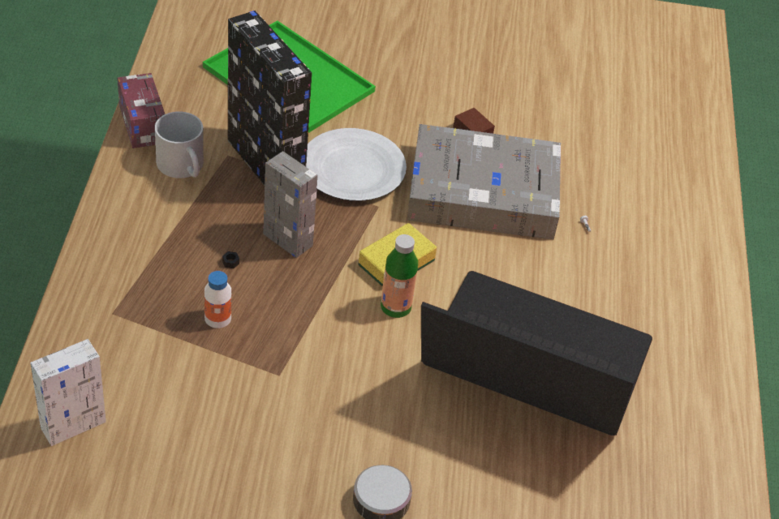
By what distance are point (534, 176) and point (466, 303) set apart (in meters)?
0.30

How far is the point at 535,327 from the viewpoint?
90.24 inches

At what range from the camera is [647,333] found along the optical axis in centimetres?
230.4

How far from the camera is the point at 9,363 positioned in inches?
129.13

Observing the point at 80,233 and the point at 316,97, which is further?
the point at 316,97

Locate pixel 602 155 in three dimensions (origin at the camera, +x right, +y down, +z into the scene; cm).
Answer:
(40.2, -19.7, 262.0)

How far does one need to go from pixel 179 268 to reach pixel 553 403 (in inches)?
26.13

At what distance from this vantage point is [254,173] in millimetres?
2501

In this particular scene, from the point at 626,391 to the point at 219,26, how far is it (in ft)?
4.03

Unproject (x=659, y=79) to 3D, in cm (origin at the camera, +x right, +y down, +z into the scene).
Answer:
(54.3, -36.2, 279.2)

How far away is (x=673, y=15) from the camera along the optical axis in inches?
116.03

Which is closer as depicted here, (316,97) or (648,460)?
(648,460)

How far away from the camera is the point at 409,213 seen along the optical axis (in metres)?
2.44

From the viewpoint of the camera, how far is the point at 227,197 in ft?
8.05

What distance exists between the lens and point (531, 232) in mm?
2444

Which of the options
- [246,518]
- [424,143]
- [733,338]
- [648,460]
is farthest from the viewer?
[424,143]

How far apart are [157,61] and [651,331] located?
3.571 feet
